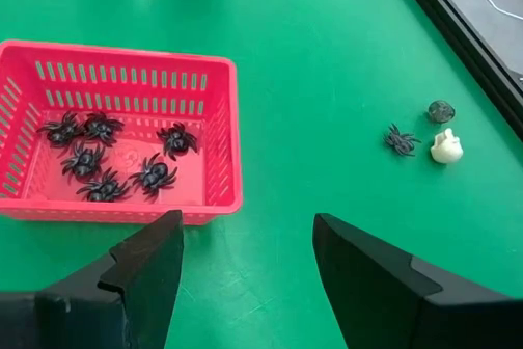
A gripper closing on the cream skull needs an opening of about 1 inch.
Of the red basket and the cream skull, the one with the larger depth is the cream skull.
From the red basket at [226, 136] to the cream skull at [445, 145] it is 8 inches.
